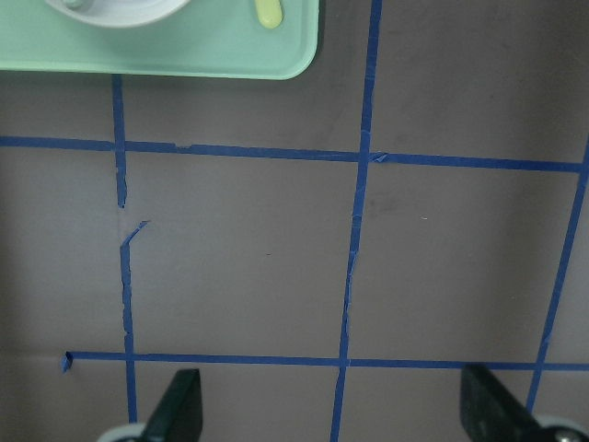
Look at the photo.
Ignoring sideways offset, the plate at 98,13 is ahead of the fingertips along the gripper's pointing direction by 251 mm.
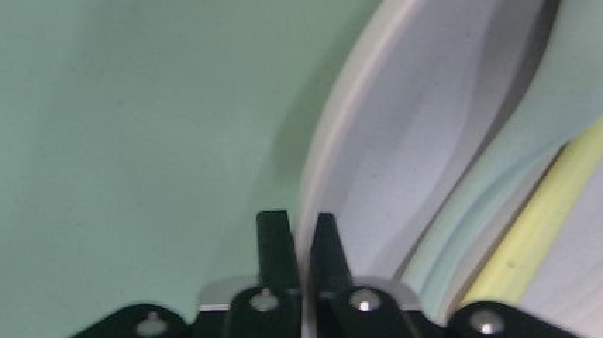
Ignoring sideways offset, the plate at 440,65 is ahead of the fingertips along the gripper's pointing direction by 23 mm.
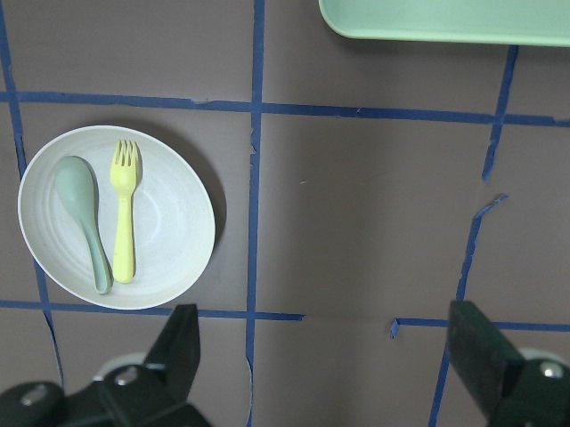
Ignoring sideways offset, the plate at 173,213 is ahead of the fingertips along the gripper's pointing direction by 284 mm.
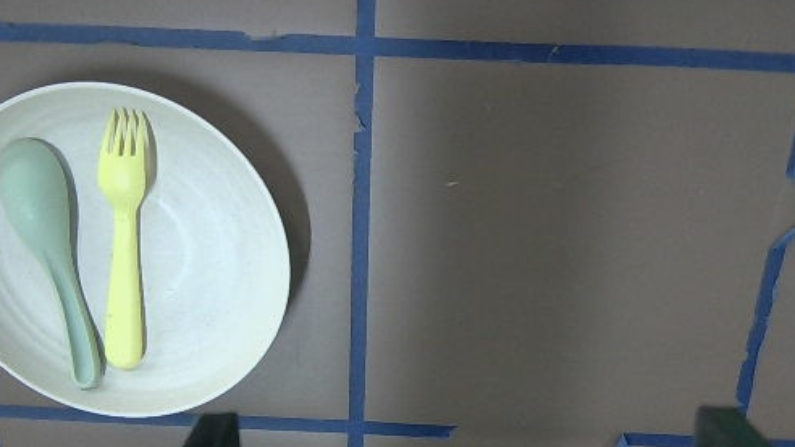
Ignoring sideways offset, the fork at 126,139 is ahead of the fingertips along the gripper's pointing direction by 262 mm.
